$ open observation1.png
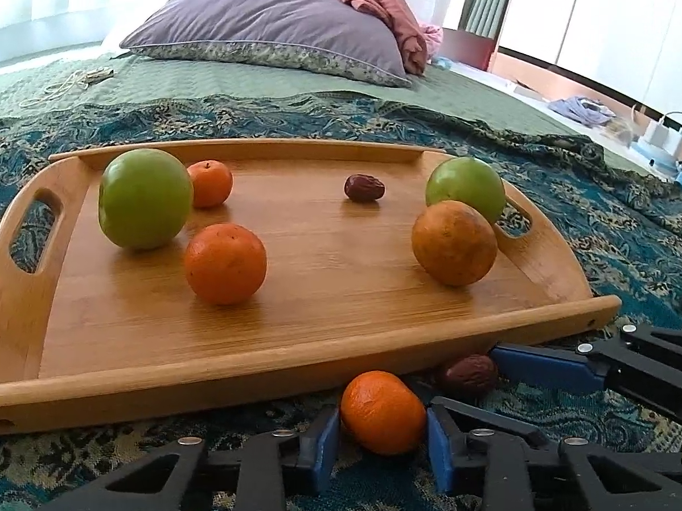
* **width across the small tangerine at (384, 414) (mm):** 33
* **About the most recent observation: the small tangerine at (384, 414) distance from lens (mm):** 139
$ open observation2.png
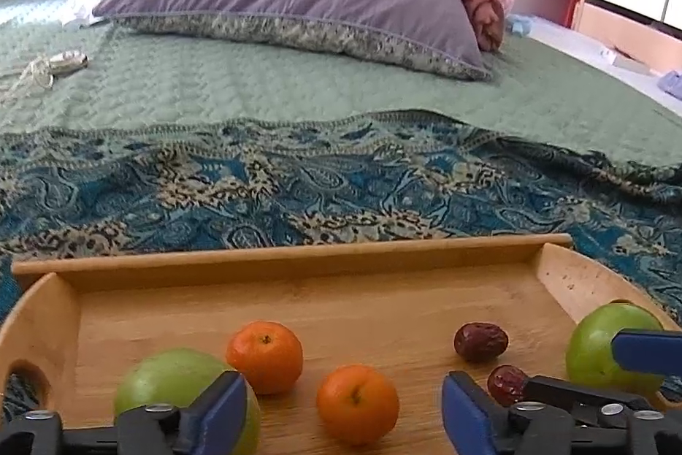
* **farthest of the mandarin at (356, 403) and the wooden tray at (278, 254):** wooden tray
